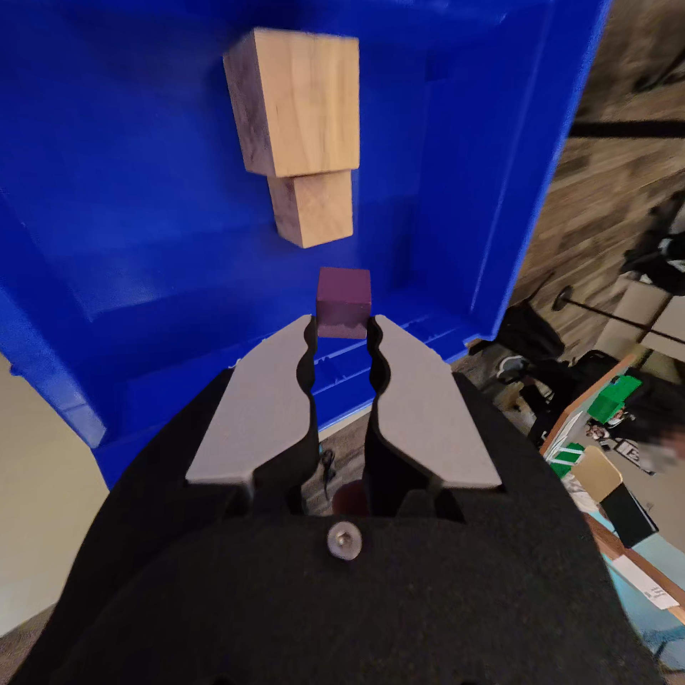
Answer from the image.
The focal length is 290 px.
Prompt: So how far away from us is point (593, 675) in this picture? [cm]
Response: 3.7 centimetres.

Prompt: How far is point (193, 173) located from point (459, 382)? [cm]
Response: 18.1 centimetres.

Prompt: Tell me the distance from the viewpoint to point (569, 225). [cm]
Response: 196.7 centimetres.

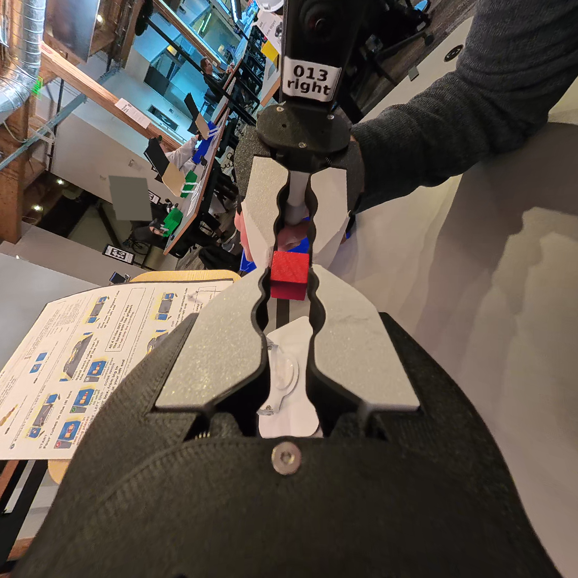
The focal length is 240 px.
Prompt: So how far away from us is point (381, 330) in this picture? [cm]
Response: 8.5 centimetres.

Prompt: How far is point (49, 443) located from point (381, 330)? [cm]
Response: 47.2 centimetres.

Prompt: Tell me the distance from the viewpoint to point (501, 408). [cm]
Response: 25.5 centimetres.

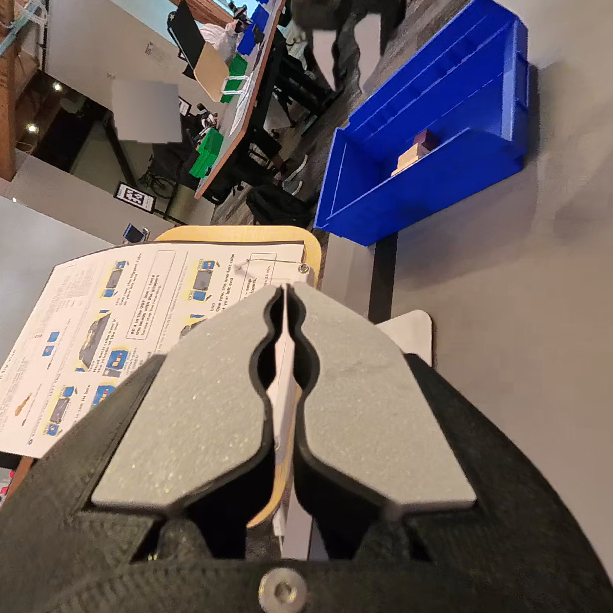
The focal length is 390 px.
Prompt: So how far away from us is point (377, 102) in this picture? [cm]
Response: 64.8 centimetres.

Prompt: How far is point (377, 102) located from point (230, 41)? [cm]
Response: 310.1 centimetres.

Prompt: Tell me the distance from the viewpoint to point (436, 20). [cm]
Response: 233.5 centimetres.

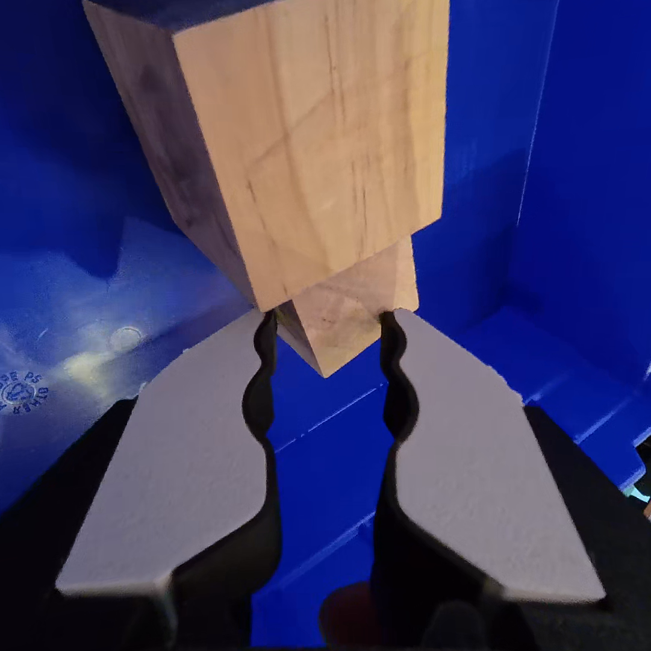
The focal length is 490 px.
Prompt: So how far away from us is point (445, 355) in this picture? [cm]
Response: 10.6 centimetres.

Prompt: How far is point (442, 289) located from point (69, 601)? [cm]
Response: 19.4 centimetres.

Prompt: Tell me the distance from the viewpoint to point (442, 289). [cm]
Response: 22.5 centimetres.

